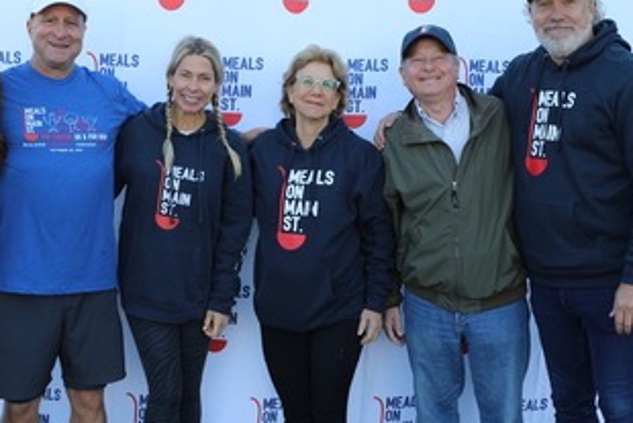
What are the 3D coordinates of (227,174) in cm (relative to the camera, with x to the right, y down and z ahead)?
(-33, -14, 377)

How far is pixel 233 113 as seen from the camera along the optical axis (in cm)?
442

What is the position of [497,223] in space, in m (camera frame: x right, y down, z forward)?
(0.64, 0.04, 3.59)

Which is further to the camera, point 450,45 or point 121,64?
point 121,64

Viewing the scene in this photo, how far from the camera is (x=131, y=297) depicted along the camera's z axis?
3.77 meters

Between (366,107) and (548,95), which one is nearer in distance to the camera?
(548,95)

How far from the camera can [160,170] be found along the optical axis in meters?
3.71

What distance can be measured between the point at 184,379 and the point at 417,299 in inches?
36.7

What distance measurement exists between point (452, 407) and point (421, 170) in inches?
36.1

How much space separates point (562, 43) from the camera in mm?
3412

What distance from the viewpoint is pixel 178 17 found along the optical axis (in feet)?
14.3

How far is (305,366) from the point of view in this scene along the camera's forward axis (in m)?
3.80

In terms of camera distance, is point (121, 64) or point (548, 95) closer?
point (548, 95)

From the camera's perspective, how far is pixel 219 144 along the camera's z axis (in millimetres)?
3751

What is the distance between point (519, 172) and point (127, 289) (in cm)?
149

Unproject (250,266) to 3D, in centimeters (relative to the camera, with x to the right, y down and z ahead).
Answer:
(-29, 24, 449)

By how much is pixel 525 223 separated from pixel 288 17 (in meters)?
1.49

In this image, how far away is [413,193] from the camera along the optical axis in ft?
12.0

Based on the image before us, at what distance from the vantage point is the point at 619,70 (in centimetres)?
332

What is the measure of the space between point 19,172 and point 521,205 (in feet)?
5.83

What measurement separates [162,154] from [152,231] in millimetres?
287
